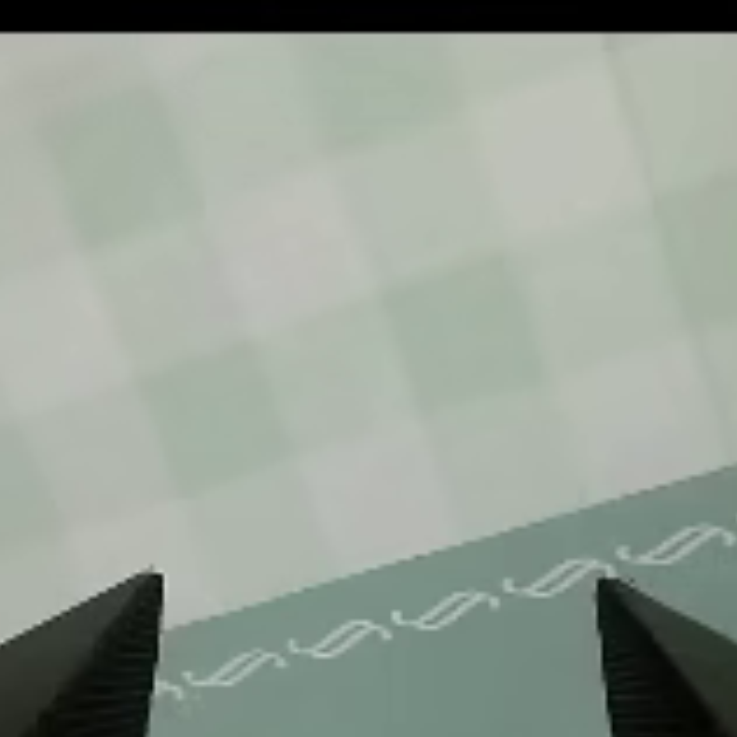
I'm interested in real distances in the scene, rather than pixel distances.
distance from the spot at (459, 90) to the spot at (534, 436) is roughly 4 in
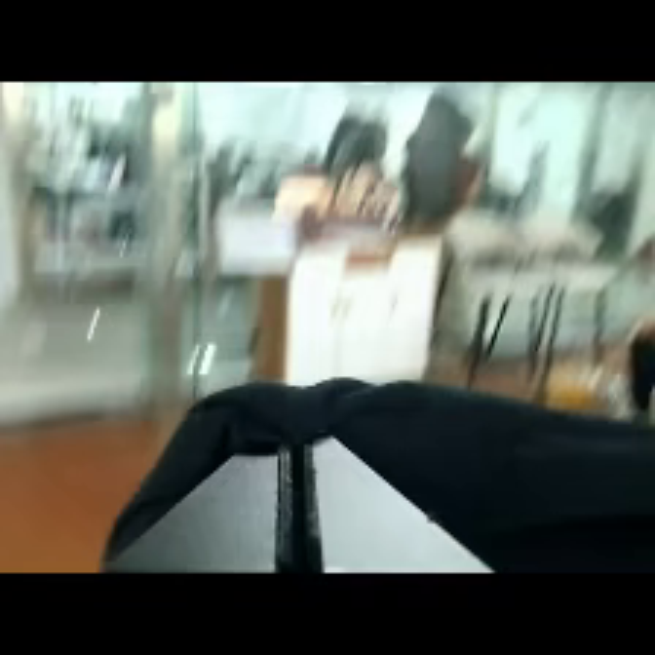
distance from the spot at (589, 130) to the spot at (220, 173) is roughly 50 in
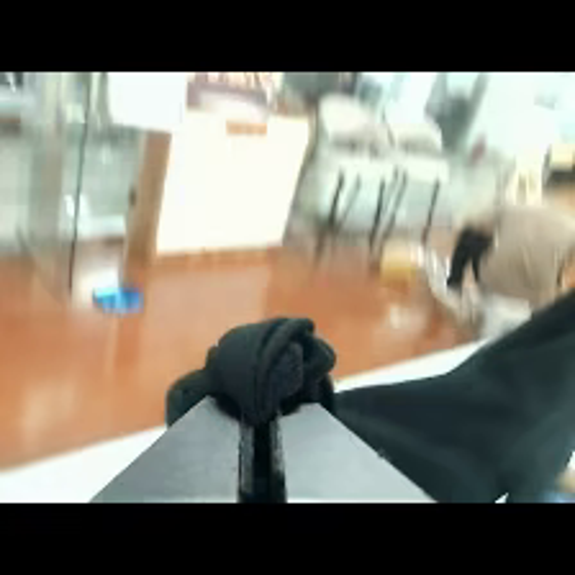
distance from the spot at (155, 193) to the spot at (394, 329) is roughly 55 in
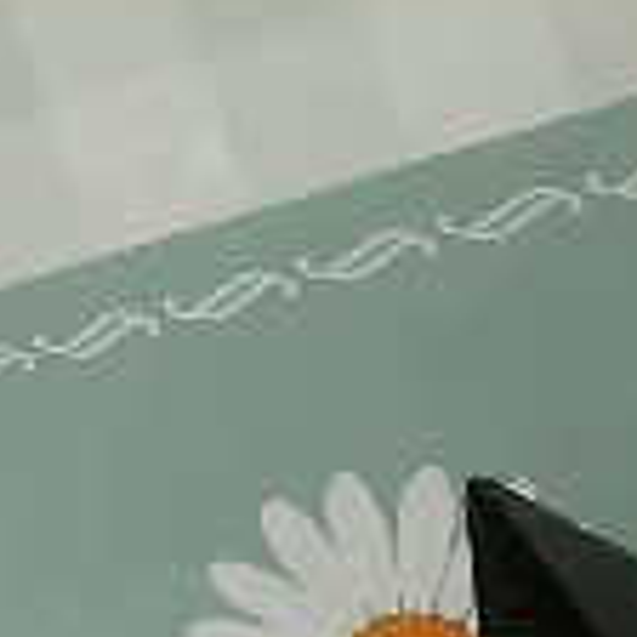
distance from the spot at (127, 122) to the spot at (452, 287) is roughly 3 in
